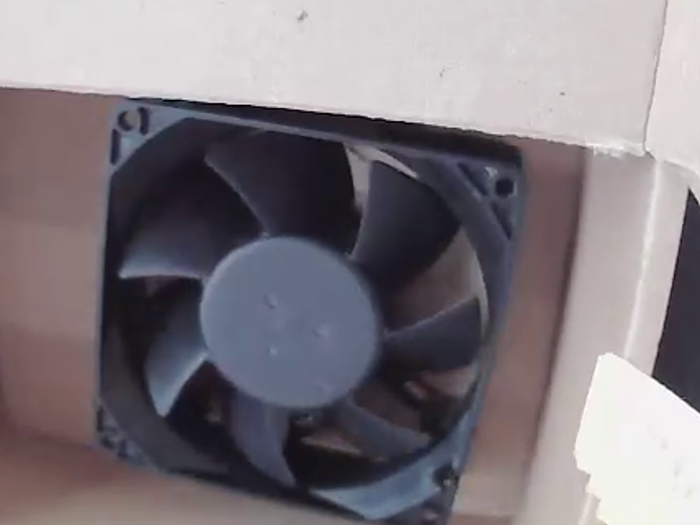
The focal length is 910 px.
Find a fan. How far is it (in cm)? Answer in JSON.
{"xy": [264, 269], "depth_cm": 19.9}
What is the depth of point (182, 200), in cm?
21.2
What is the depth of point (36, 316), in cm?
26.2
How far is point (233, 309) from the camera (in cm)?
20.3
